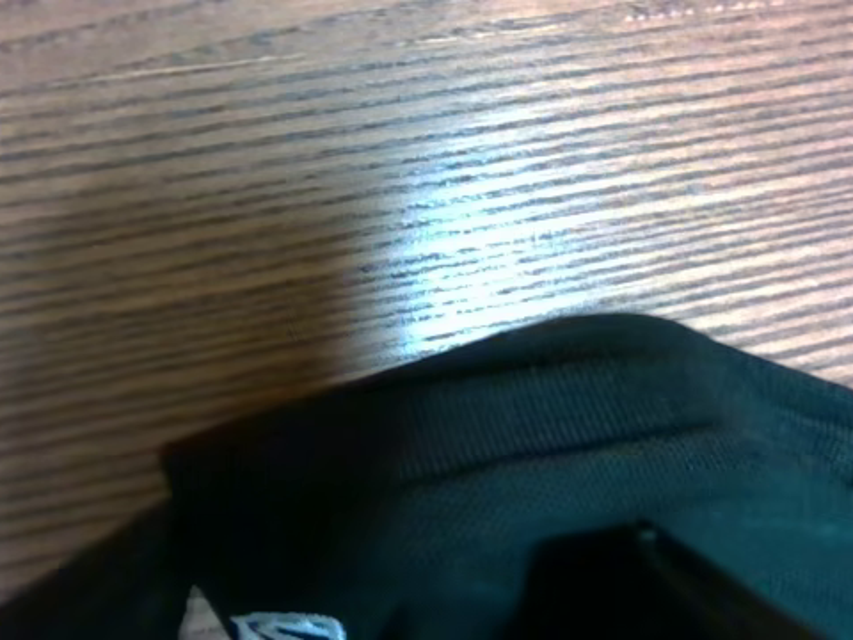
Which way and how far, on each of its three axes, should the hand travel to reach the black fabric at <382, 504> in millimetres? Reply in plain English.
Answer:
Looks like 2 mm left, 4 mm up and 1 mm forward.
